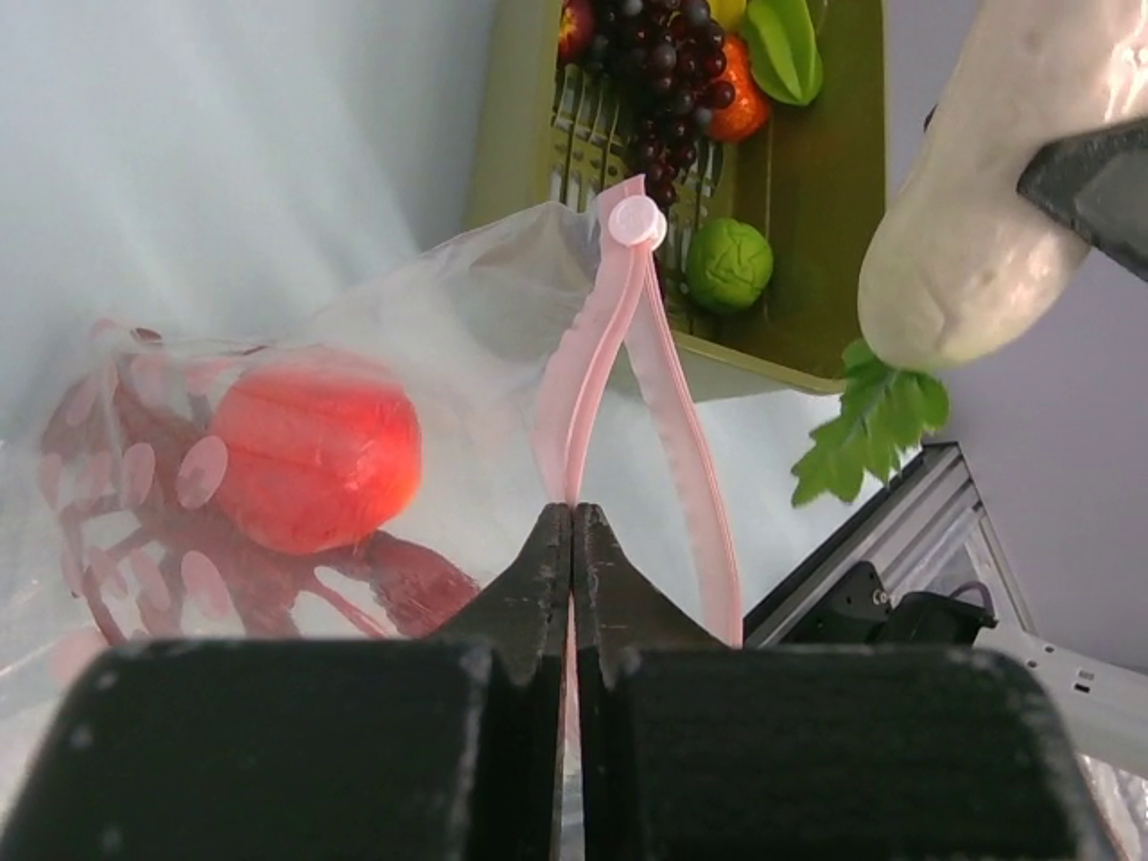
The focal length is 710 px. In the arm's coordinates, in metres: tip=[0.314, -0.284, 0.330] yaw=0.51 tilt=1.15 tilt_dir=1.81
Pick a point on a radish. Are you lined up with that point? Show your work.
Radish: pixel (965, 264)
Where the gripper would land, going straight down: (350, 531)
Gap right in the picture: about 0.100 m
Gap up in the picture: about 0.061 m
Picture right, in the arm's axes = (cos(yaw), sin(yaw)) = (cos(0.51), sin(0.51)) = (0.873, 0.488)
Picture up, in the arm's axes = (-sin(yaw), cos(yaw)) = (-0.488, 0.873)
Move = gap right * picture right + gap up * picture up = 0.100 * (0.873, 0.488) + 0.061 * (-0.488, 0.873) = (0.058, 0.102) m
New position = tip + move = (0.314, -0.284) + (0.058, 0.102) = (0.372, -0.182) m
Length of the move = sqrt(0.058^2 + 0.102^2) = 0.117 m
Lined up (within 0.02 m)? 0.117 >= 0.02, so no
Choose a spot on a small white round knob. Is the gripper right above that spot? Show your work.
Small white round knob: pixel (635, 219)
Where the gripper would land, going straight down: (350, 531)
Gap right in the picture: about 0.031 m
Gap up in the picture: about 0.079 m
Picture right, in the arm's axes = (cos(yaw), sin(yaw)) = (cos(0.51), sin(0.51)) = (0.873, 0.488)
Picture up, in the arm's axes = (-sin(yaw), cos(yaw)) = (-0.488, 0.873)
Move = gap right * picture right + gap up * picture up = 0.031 * (0.873, 0.488) + 0.079 * (-0.488, 0.873) = (-0.011, 0.084) m
New position = tip + move = (0.314, -0.284) + (-0.011, 0.084) = (0.303, -0.200) m
Length of the move = sqrt((-0.011)^2 + 0.084^2) = 0.085 m
Lined up (within 0.02 m)? 0.085 >= 0.02, so no
